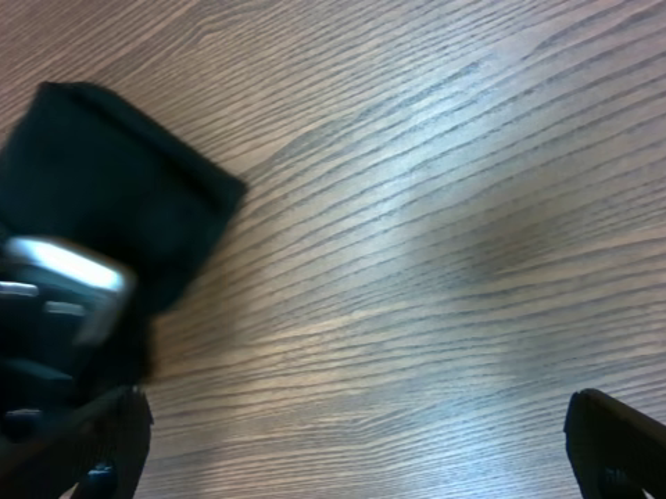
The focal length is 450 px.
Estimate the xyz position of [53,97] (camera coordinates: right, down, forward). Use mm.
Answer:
(-197, -107, 326)

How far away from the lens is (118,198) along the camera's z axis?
1.030 ft

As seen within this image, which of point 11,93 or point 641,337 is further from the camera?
point 11,93

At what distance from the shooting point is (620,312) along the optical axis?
0.812 feet

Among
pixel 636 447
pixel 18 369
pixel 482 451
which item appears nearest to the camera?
pixel 636 447

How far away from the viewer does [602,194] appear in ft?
0.786

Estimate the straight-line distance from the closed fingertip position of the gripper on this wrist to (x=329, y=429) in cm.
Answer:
24.2

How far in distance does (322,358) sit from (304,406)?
0.135ft

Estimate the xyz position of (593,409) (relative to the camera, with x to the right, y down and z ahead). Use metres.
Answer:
(0.050, 0.031, 0.083)

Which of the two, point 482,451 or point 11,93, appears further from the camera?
point 11,93

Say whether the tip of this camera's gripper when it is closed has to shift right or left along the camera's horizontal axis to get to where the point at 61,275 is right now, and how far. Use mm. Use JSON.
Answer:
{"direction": "left", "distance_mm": 122}

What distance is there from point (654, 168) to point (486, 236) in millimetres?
94

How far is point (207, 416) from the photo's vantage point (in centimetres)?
34.9

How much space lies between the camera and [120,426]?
0.283ft

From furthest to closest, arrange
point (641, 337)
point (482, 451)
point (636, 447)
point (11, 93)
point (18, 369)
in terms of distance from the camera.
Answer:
point (11, 93) > point (482, 451) > point (641, 337) > point (18, 369) > point (636, 447)

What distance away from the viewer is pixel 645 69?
223 mm

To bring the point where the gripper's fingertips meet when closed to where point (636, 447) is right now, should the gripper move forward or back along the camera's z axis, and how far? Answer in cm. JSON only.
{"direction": "back", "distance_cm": 2.5}

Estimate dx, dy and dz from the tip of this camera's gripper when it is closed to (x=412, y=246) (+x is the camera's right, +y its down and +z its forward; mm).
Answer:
(45, -37, 182)

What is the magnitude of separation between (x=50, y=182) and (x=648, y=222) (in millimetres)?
378

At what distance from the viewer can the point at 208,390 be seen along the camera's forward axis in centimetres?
34.4

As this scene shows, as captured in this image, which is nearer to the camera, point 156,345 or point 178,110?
point 178,110

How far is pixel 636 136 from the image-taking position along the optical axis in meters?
0.230

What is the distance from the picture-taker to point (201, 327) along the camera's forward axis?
1.099 feet

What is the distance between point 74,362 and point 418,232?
7.66 inches

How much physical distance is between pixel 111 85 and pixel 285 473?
307 millimetres

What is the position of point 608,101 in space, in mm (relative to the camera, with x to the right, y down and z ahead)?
(147, -79, 231)

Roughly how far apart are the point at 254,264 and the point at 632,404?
25.1cm
